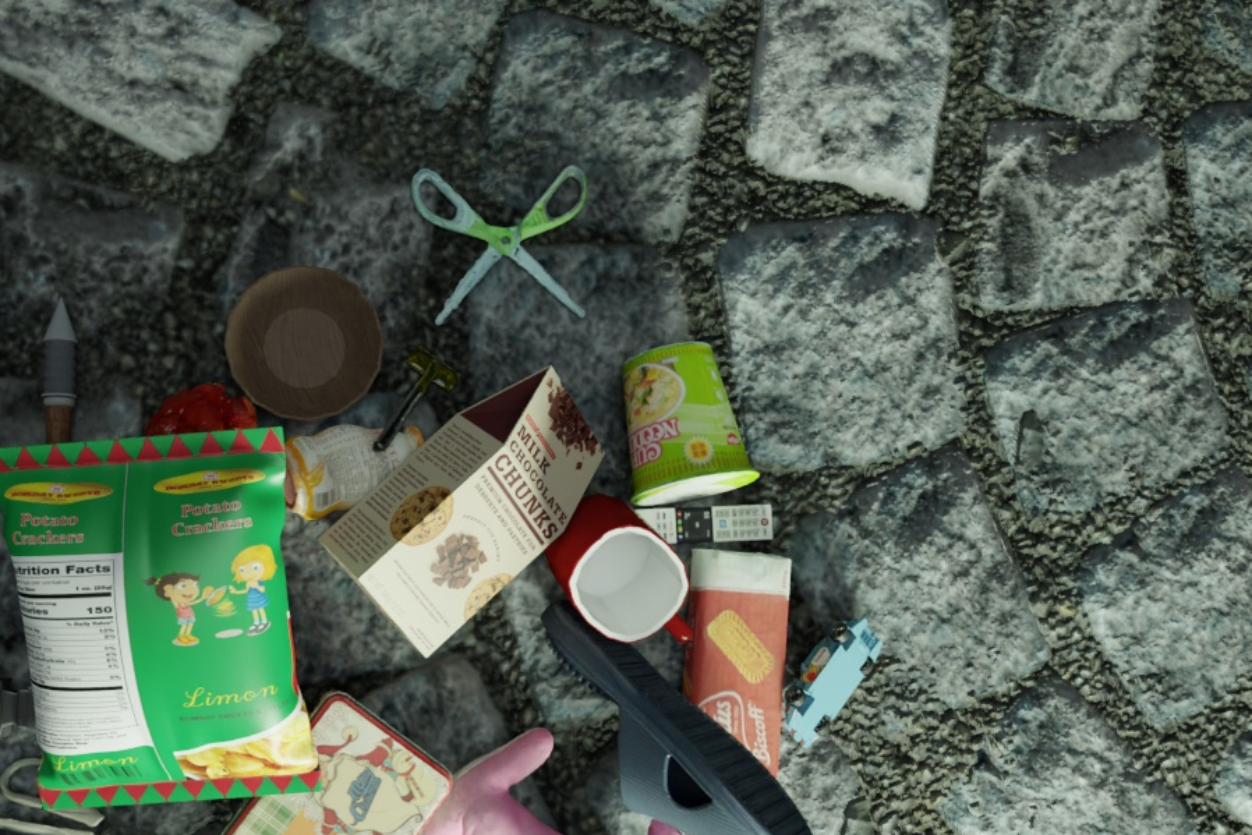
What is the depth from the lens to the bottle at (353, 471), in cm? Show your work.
Edge pixels: (285, 483), (424, 441)
Real span across the view: about 10.8 cm
Span in the image = sqrt((424 - 285)^2 + (483 - 441)^2) = 145 px
Focal length: about 1280 px
Distance from the camera = focal length * real span / span in the image = 1280 * 10.8 / 145 = 95.3 cm
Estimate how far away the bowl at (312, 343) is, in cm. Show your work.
Edge pixels: (224, 343), (382, 343)
Real span across the view: about 11.8 cm
Span in the image = 382 - 224 = 158 px
Distance from the camera = focal length * real span / span in the image = 1280 * 11.8 / 158 = 95.6 cm
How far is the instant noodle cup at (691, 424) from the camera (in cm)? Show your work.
Edge pixels: (691, 342), (691, 499)
Real span across the view: about 12.0 cm
Span in the image = 499 - 342 = 157 px
Distance from the camera = focal length * real span / span in the image = 1280 * 12.0 / 157 = 97.8 cm
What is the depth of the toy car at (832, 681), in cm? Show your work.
Edge pixels: (866, 619), (786, 734)
Real span across the view: about 11.0 cm
Span in the image = sqrt((866 - 786)^2 + (734 - 619)^2) = 140 px
Distance from the camera = focal length * real span / span in the image = 1280 * 11.0 / 140 = 100.6 cm
